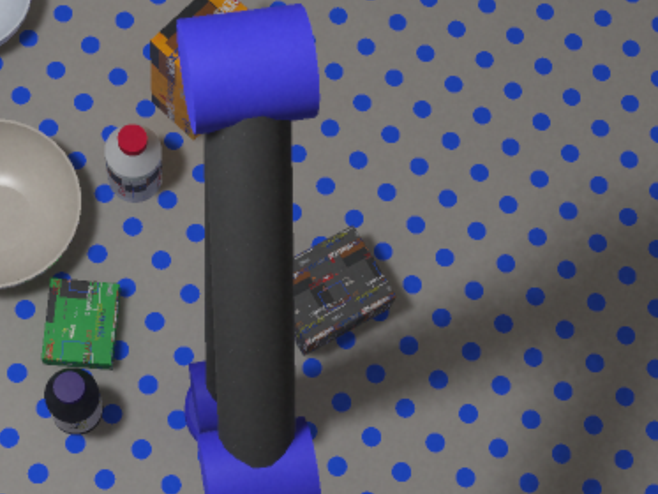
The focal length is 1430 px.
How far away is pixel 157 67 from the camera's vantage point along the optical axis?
4.889 feet

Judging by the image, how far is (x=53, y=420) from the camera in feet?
4.83

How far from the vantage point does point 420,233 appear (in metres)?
1.59

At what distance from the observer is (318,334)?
148.7 centimetres

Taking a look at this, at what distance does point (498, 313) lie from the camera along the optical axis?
1.57m

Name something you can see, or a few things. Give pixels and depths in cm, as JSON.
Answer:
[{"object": "box", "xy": [82, 323], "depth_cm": 149.0}]
